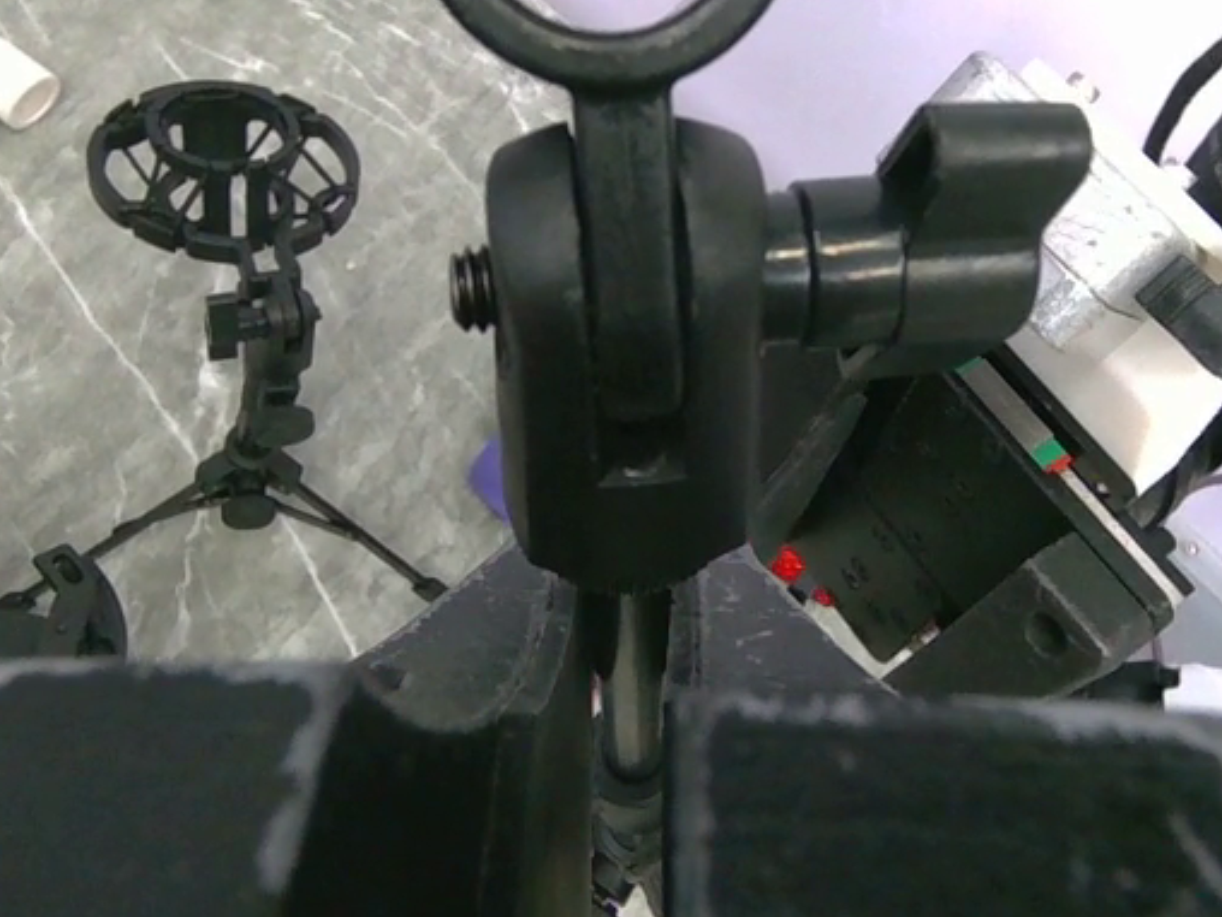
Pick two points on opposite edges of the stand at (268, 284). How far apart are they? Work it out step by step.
True size ≈ 18.1 cm
Endpoints: (267, 522), (269, 94)
Apparent size = √((269 - 267)² + (522 - 94)²) = 428 px
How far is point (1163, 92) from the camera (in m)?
0.604
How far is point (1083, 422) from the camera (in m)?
0.179
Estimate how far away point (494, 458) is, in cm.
53.8
